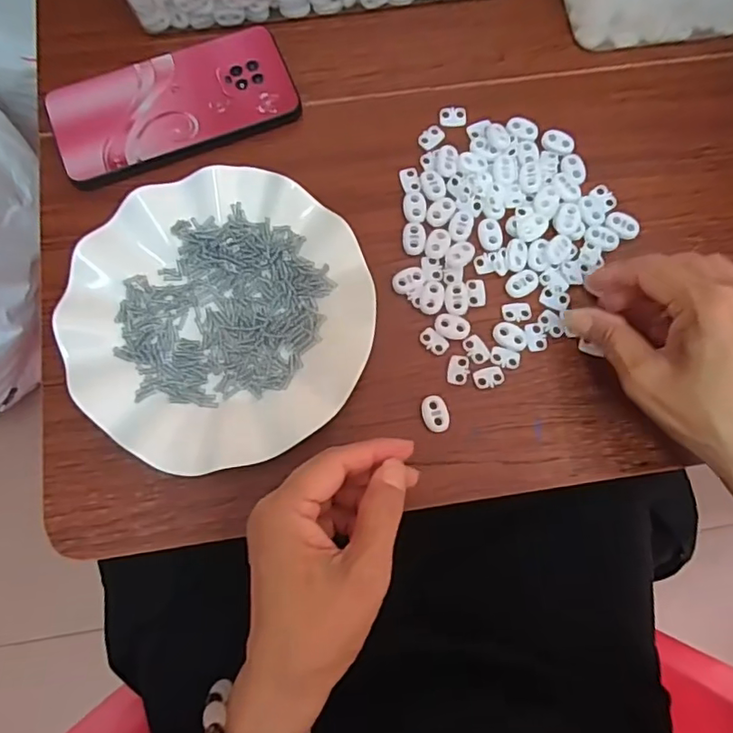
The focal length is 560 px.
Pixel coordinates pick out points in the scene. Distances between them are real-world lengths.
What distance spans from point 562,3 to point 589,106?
0.09m

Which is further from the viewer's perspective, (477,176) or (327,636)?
(477,176)

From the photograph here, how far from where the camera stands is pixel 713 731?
14.91 inches

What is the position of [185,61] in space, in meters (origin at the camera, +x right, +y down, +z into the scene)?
(-0.128, -0.215, 0.392)

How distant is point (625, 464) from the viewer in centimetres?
34.3

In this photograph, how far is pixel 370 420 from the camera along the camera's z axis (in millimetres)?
340

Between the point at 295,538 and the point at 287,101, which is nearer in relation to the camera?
the point at 295,538

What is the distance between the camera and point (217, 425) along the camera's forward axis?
13.10 inches

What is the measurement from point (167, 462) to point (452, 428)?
0.17 metres

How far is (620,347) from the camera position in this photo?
30.8cm

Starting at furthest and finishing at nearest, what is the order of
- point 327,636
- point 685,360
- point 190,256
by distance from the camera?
point 190,256 → point 685,360 → point 327,636

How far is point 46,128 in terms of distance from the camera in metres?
0.39

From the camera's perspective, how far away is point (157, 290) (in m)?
0.36

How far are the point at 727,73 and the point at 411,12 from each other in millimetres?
238

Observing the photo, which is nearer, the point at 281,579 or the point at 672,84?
the point at 281,579

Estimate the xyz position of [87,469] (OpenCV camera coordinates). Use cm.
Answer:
(-17.0, 6.3, 34.0)

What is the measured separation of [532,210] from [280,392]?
20.5 cm

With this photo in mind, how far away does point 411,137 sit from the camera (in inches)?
15.51

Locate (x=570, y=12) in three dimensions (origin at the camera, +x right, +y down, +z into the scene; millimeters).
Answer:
(151, -262, 412)

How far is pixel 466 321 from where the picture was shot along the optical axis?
0.36m

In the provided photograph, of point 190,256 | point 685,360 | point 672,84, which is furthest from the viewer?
point 672,84

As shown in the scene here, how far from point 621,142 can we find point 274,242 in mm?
257

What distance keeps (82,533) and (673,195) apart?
446 millimetres
